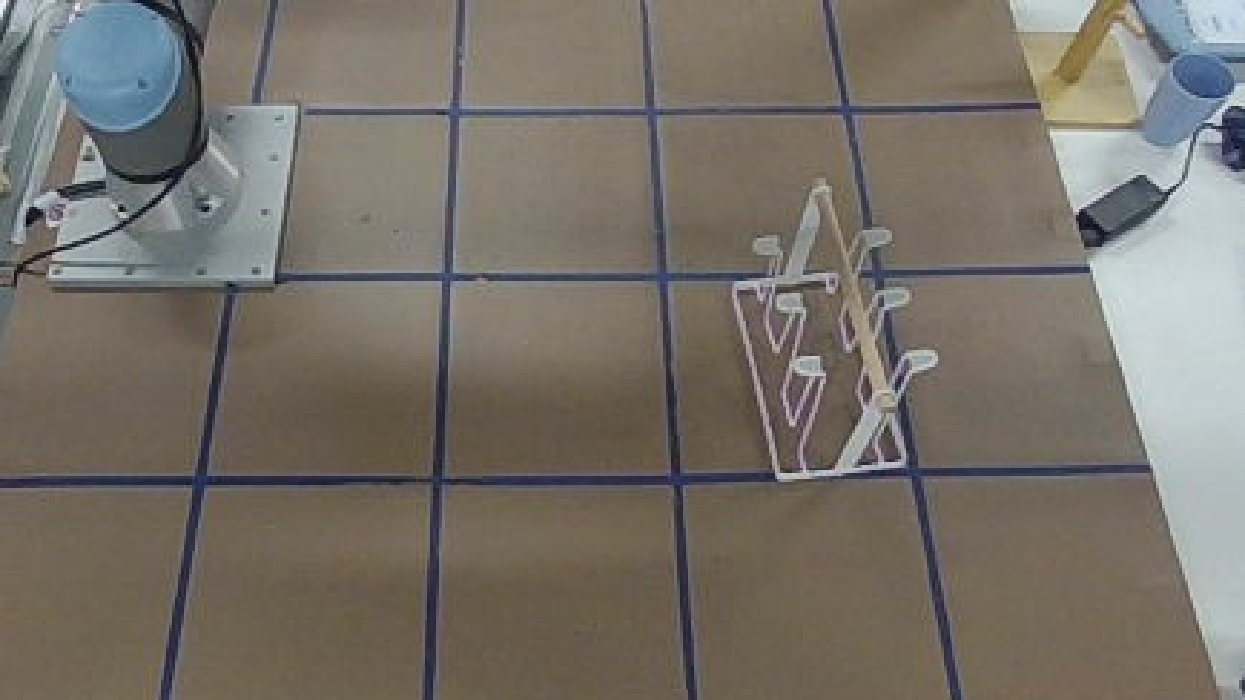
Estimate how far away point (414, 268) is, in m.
1.185
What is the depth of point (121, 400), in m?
1.107
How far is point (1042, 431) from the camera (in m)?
1.082
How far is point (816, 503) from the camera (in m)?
1.044
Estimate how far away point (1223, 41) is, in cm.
138.8
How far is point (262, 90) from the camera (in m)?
1.315
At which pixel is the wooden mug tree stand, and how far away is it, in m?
(1074, 78), 1.397 m
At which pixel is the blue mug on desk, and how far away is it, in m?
(1191, 90), 1.295 m
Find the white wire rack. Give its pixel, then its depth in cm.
(830, 377), 111.8 cm
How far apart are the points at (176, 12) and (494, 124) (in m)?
0.382
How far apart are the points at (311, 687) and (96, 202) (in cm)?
61.1
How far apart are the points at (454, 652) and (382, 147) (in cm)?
60.2
